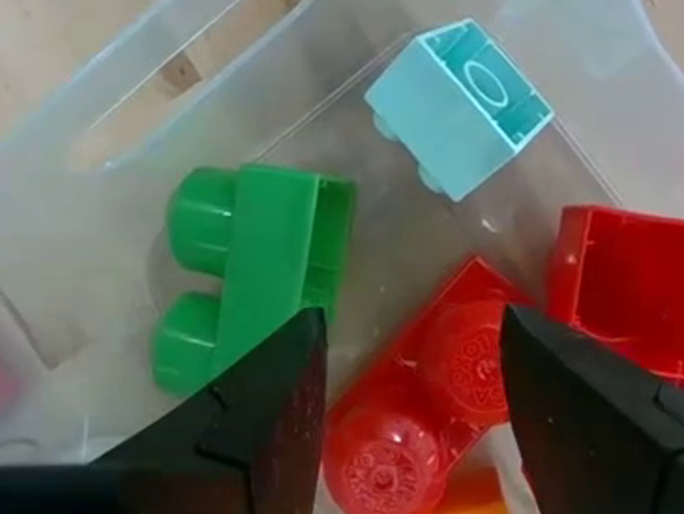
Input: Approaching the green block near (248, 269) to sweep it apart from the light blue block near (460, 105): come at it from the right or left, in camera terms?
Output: Right
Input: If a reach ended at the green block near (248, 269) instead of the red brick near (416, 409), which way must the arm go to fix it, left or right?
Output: Right
